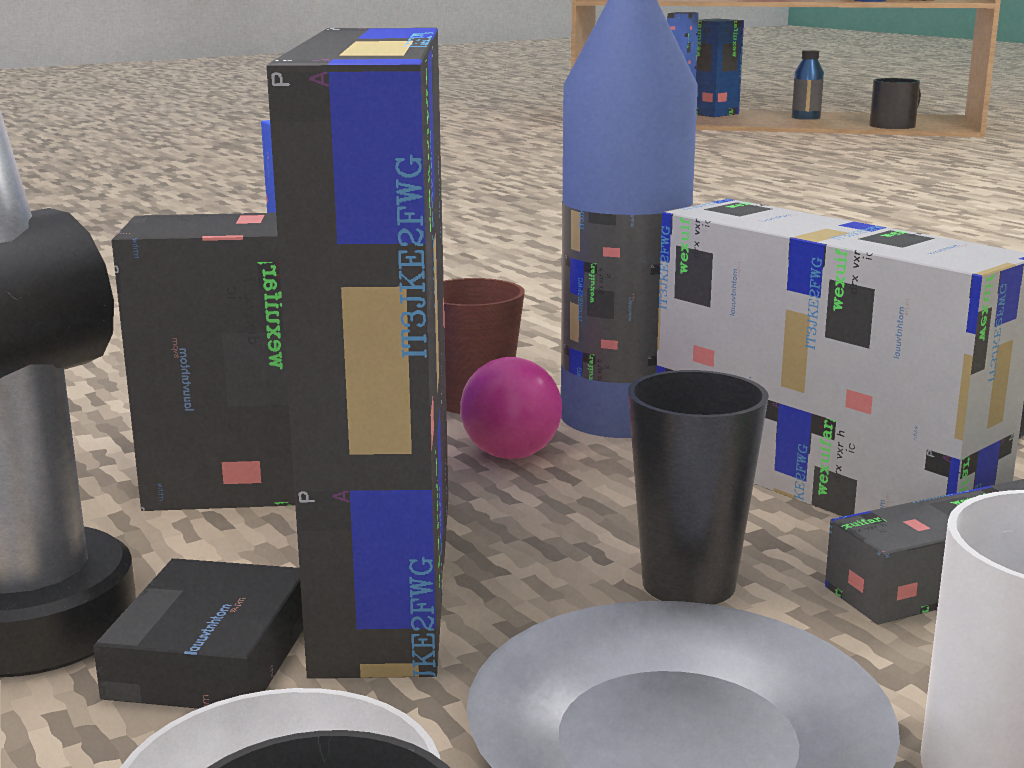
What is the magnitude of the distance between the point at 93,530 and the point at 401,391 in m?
0.219

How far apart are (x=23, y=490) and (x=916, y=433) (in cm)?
46.3

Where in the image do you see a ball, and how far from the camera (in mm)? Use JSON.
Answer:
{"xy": [511, 407], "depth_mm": 808}

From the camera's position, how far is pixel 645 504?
652 millimetres

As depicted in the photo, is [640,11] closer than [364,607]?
No

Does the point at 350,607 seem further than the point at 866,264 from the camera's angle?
No

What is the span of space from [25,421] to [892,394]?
45.2 cm

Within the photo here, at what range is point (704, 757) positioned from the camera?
533 millimetres

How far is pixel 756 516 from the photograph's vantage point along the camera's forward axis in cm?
76.2

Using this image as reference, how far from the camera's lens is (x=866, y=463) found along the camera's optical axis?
73.8 centimetres

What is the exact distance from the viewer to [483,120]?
2.380 m

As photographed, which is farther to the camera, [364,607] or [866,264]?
[866,264]

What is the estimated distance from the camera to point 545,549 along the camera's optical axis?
2.369ft

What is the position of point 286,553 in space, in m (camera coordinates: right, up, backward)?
(-0.126, -0.095, -0.719)

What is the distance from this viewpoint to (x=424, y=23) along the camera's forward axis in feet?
13.013

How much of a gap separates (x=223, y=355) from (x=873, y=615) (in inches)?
15.17

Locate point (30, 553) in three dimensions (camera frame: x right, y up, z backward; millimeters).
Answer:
(-225, -79, -601)

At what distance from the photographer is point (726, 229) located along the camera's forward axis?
30.55 inches
